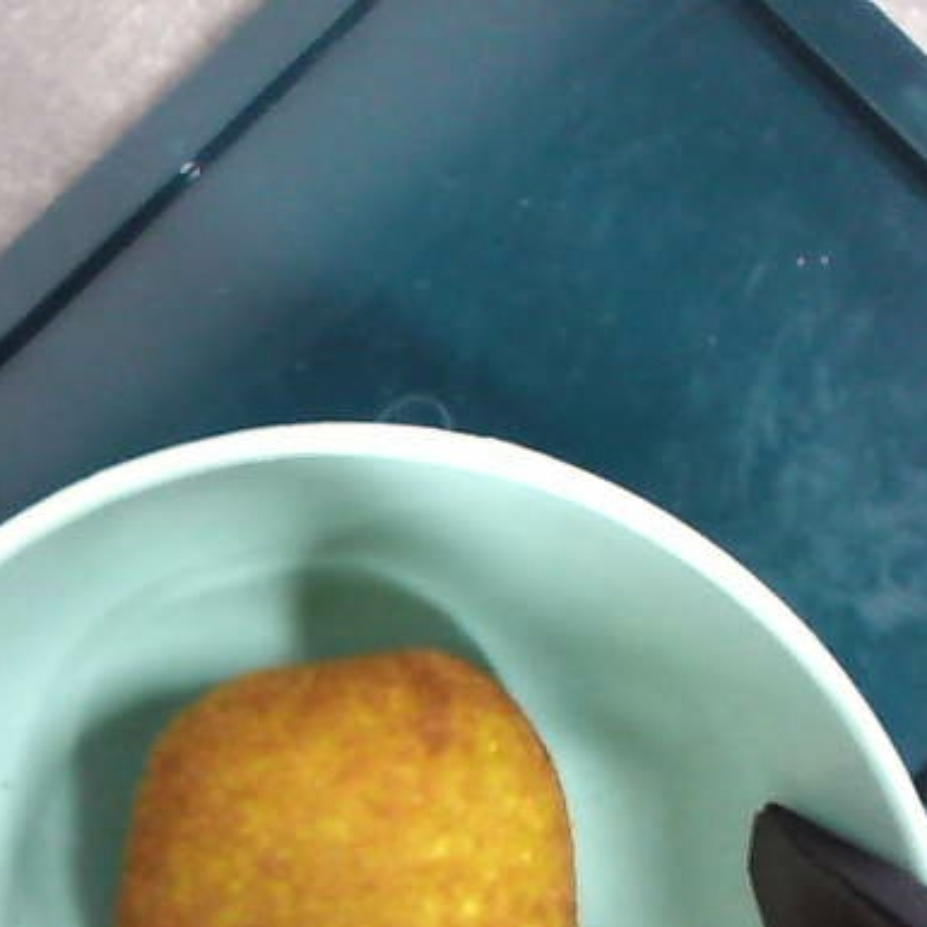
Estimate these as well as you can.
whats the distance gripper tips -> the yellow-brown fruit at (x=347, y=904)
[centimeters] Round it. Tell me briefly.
1 cm in a straight line.
